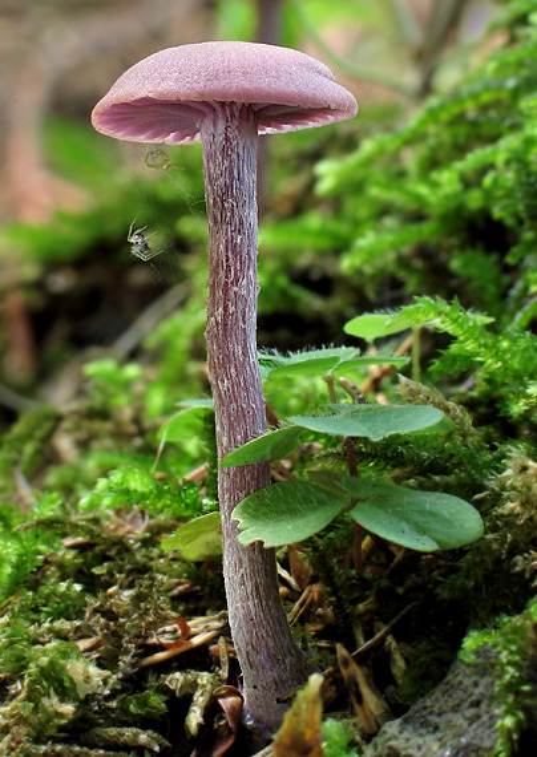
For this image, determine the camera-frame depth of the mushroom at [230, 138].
The depth is 0.131 m.
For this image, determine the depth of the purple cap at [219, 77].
The depth is 0.117 m.
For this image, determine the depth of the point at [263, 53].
The depth is 0.120 m.
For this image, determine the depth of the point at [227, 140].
The depth is 0.131 m.
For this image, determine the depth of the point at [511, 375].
The depth is 0.151 m.
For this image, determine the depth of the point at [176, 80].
The depth is 0.118 m.
